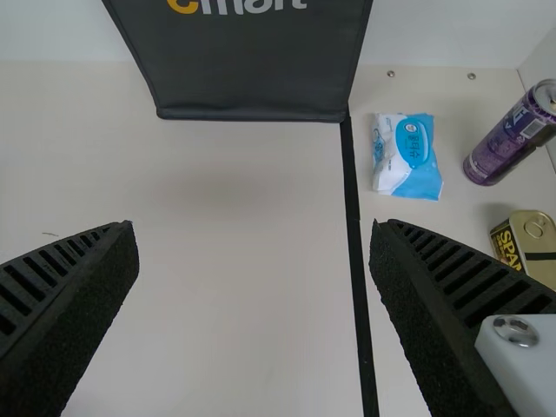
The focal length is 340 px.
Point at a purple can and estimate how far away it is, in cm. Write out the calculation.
Position in the image: (508, 142)
Endpoints: (501, 119), (535, 150)
Size in the image = √((535 - 501)² + (150 - 119)²) = 46 px
True size ≈ 5.4 cm
Depth = focal length × true size / size in the image = 340 × 5.4 / 46 = 39.9 cm
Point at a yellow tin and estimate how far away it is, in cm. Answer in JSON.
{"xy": [525, 243], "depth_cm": 41.2}
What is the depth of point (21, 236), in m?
0.451
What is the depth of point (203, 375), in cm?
38.7
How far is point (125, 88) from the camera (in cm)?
56.0
